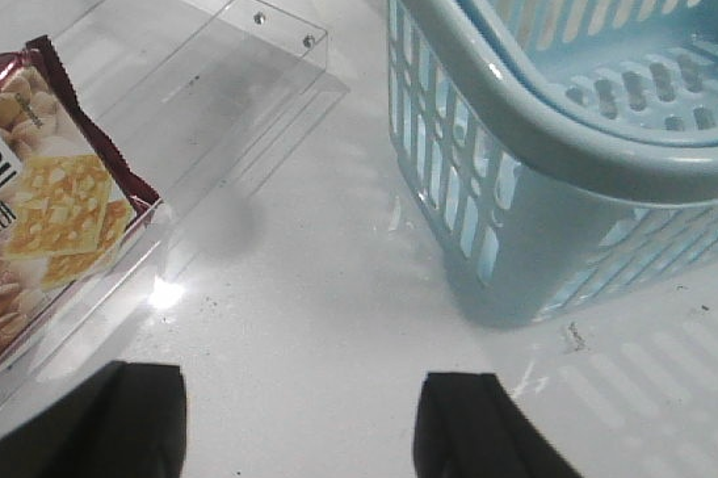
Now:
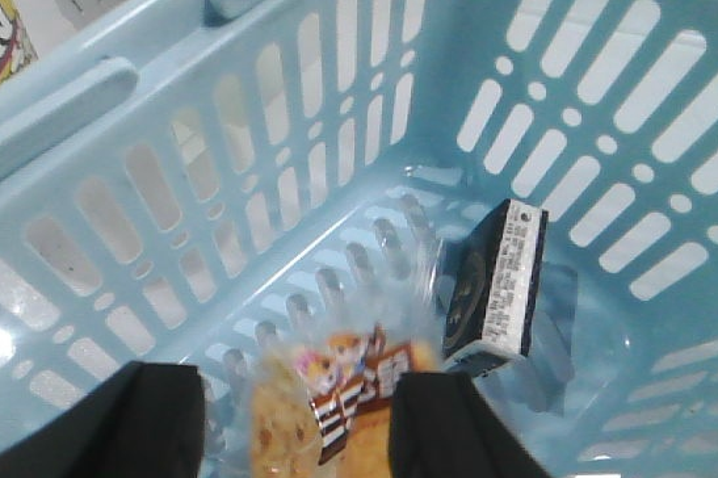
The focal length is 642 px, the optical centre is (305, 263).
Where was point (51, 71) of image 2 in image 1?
out of view
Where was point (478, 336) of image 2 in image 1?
out of view
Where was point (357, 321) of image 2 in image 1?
[622, 116]
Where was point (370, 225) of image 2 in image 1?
[649, 64]
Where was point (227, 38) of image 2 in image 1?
out of view
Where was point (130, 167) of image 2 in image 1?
out of view
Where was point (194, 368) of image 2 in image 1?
on the gripper
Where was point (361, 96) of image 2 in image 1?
out of view
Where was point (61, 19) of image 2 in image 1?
out of view
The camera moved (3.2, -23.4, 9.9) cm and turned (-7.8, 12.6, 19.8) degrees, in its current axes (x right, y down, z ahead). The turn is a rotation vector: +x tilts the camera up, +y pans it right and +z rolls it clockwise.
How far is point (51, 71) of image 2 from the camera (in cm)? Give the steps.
In image 1: out of view, so can't triangulate
Depth ≈ 17.5 cm
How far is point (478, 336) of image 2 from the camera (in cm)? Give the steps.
In image 1: out of view, so can't triangulate
Depth ≈ 27.7 cm
